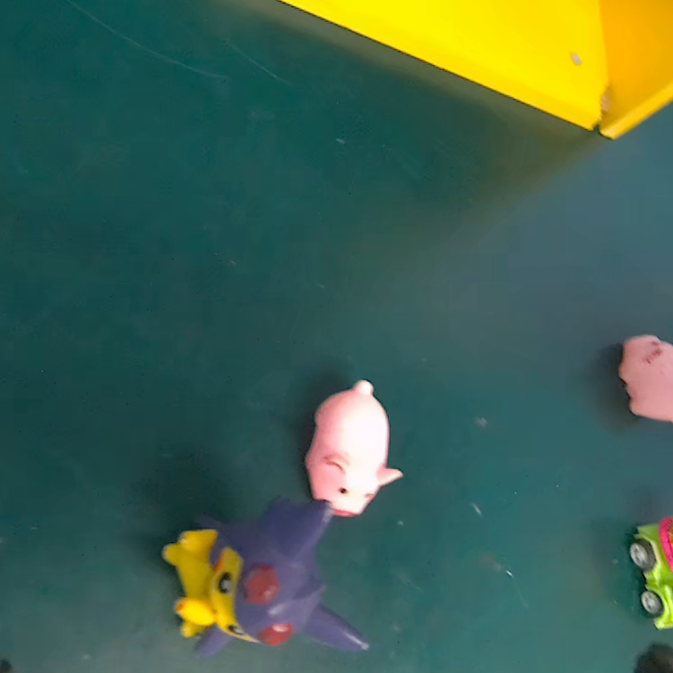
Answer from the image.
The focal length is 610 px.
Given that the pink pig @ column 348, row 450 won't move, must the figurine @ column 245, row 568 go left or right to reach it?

right

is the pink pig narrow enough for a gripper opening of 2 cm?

no

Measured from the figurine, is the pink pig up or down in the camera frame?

up

